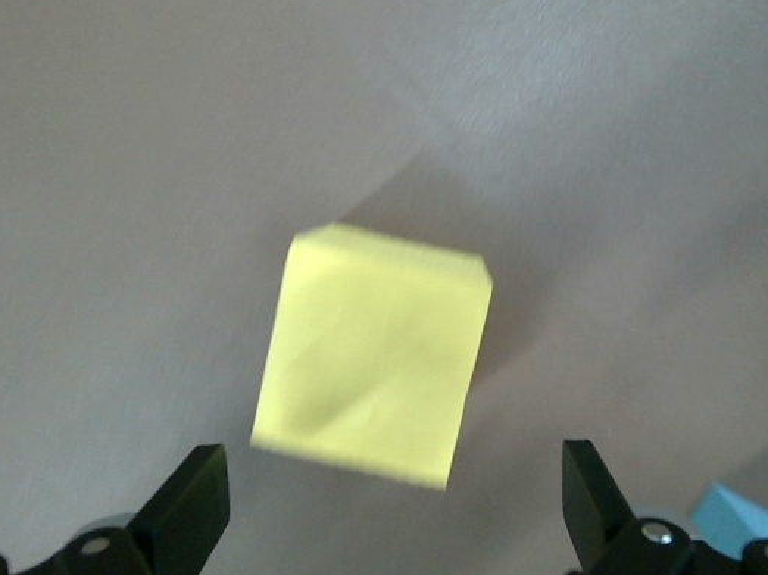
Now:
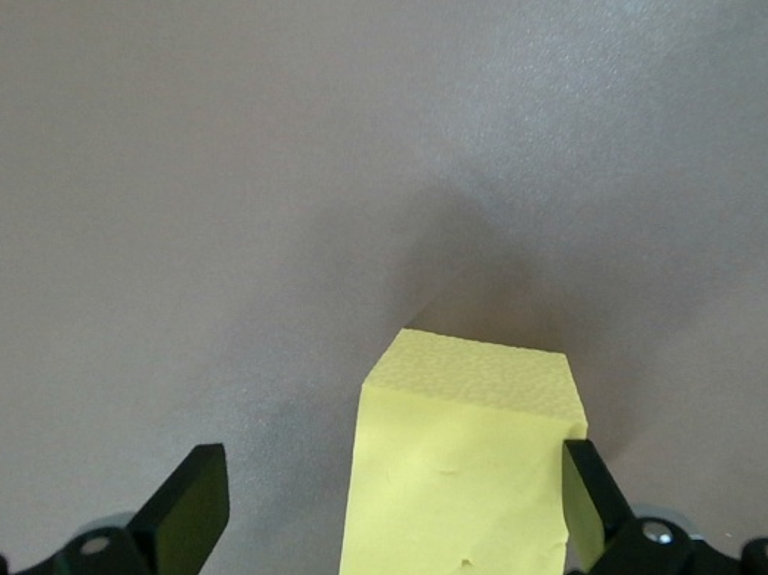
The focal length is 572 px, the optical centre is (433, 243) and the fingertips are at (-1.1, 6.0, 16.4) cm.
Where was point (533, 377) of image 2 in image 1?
[449, 260]
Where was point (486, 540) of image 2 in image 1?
[392, 393]
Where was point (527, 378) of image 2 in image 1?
[443, 260]
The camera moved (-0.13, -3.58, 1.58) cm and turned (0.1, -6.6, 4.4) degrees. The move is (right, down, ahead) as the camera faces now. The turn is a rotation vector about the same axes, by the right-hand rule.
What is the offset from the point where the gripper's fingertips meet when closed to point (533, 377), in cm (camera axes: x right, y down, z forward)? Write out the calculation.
Same point in image 1: (449, 260)
Lens distortion: small
Corrected for the turn = (449, 260) rotated by (-0.1, 6.6, -4.4) degrees = (517, 257)
Shift in y = 257 − 377 = -120 px
Pixels from centre = 257 − 243 = 14 px
Depth = (focal length × move down − pixels from centre × move ahead) / shift = (572 × (-3.58) − 14 × 1.58) / (-120) = (-2047.76 − 22.12) / (-120) = -2069.88 / (-120) = 17.2 cm
Right of the camera = (x − centre x) × depth / focal length = (533 − 433) × 17.2 / 572 = 3.0 cm
Down from the camera = (y − centre y) × depth / focal length = (377 − 243) × 17.2 / 572 = 4.0 cm
Offset = (right, down, depth) − fingertips = (3.0, 4.0, 17.2) − (-1.1, 6.0, 16.4) = (4.1, -2.0, 0.8) cm
Is that point where the fingertips would close? maybe
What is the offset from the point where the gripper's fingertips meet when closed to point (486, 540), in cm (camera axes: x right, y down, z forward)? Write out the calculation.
Same point in image 1: (392, 393)
Lens distortion: small
Corrected for the turn = (392, 393) rotated by (-0.1, 6.6, -4.4) degrees = (470, 394)
Shift in y = 394 − 540 = -146 px
Pixels from centre = 394 − 243 = 151 px
Depth = (focal length × move down − pixels from centre × move ahead) / shift = (572 × (-3.58) − 151 × 1.58) / (-146) = (-2047.76 − 238.58) / (-146) = -2286.34 / (-146) = 15.7 cm
Right of the camera = (x − centre x) × depth / focal length = (486 − 433) × 15.7 / 572 = 1.5 cm
Down from the camera = (y − centre y) × depth / focal length = (540 − 243) × 15.7 / 572 = 8.2 cm
Offset = (right, down, depth) − fingertips = (1.5, 8.2, 15.7) − (-1.1, 6.0, 16.4) = (2.6, 2.2, -0.7) cm
Is that point where the fingertips would close? no
